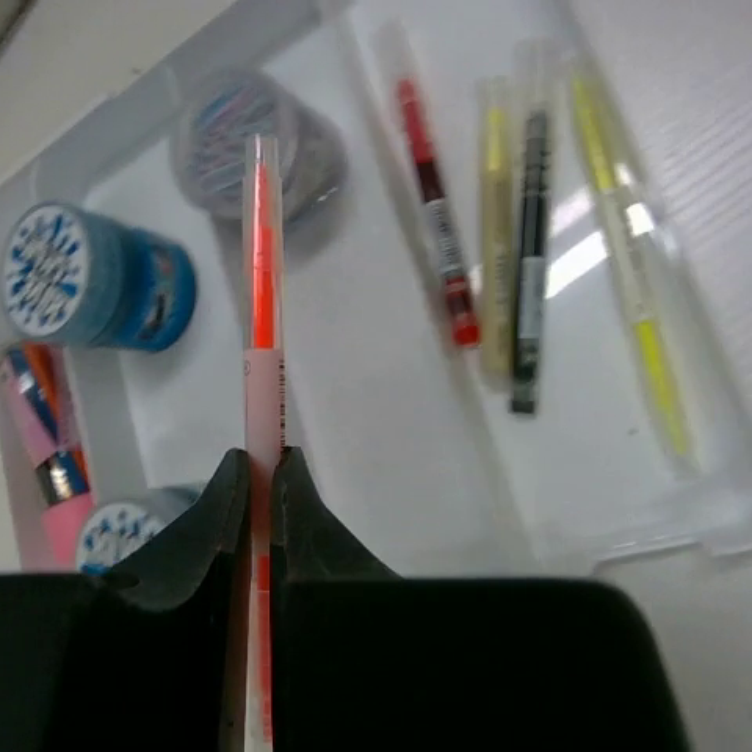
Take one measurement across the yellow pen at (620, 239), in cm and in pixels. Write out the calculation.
Actual size ≈ 15.1 cm
Endpoints: (573, 65), (680, 461)
Size in pixels = sqrt((680 - 573)^2 + (461 - 65)^2) = 410 px
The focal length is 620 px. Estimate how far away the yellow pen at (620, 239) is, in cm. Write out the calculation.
Depth = focal length * actual size / size in pixels = 620 * 15.1 / 410 = 22.8 cm
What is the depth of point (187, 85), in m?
0.305
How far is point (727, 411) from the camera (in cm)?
20.2
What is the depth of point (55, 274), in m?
0.272
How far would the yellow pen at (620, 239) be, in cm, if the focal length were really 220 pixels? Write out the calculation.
Depth = focal length * actual size / size in pixels = 220 * 15.1 / 410 = 8.1 cm
